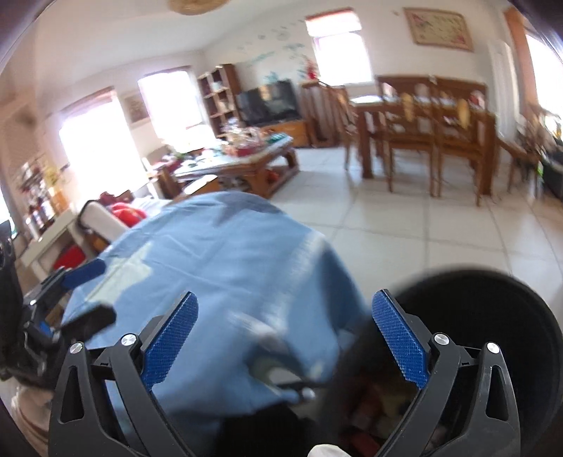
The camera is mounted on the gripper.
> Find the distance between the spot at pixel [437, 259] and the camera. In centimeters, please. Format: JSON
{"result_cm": 102.9}
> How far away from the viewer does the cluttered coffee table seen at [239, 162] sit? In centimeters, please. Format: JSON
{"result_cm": 195.1}
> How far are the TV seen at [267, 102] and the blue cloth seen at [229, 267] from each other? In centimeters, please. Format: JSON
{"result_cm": 391.1}
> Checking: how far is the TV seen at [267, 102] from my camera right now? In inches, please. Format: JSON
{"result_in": 132.3}
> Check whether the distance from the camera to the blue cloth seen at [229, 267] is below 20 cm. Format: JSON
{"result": false}
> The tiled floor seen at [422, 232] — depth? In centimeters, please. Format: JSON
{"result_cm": 123.8}
